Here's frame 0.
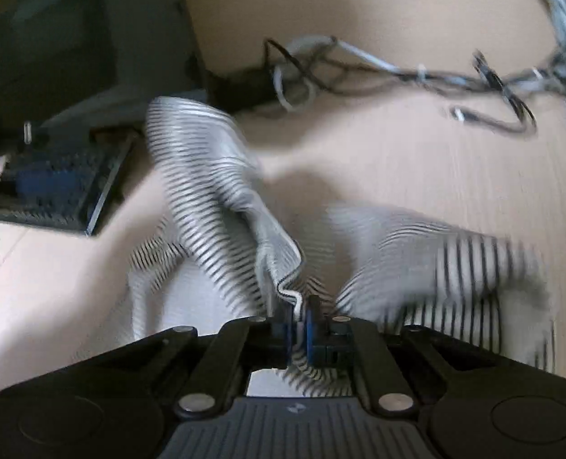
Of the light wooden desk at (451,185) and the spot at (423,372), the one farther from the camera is the light wooden desk at (451,185).
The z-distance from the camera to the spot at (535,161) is 24.5 cm.
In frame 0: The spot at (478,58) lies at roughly 33.9 cm from the camera.
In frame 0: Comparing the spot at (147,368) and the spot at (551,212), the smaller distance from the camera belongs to the spot at (147,368).
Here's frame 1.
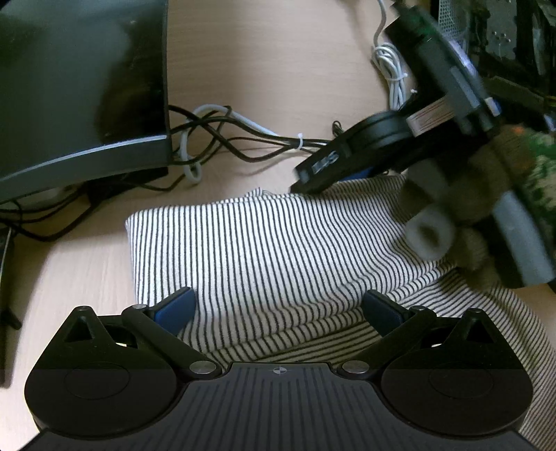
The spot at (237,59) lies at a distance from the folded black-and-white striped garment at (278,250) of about 28.2 cm.
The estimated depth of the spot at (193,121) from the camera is 25.5 cm.
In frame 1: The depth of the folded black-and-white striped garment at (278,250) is 15.9 cm.
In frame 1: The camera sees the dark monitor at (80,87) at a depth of 9.6 cm.
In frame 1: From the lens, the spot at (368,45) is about 34.0 cm away.
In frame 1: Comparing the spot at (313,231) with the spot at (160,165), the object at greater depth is the spot at (313,231).
